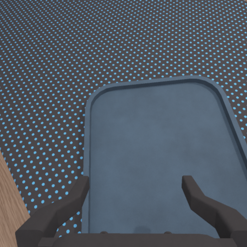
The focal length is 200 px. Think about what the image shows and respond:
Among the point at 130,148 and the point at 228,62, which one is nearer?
the point at 130,148

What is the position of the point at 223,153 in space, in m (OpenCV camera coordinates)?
(0.121, 0.037, 0.236)

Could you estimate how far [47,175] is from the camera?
0.804 ft

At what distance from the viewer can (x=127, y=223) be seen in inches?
8.21

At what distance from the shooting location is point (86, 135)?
10.04 inches

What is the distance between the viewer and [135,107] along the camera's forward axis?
0.280 meters

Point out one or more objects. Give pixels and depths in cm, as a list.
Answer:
- tray (164,149): 24.6 cm

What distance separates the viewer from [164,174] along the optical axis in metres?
0.231

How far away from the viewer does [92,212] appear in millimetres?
217

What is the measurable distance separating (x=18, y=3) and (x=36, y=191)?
1.383ft

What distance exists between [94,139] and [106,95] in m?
0.073

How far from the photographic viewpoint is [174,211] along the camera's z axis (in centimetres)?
21.0

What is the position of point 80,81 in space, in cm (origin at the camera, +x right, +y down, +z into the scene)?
(-6.7, -6.6, 31.6)

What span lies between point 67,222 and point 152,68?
0.800 ft

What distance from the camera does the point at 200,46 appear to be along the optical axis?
33.4 centimetres

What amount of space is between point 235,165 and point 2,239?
1.180 meters

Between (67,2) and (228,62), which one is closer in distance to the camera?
(228,62)

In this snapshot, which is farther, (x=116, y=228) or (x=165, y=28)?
(x=165, y=28)
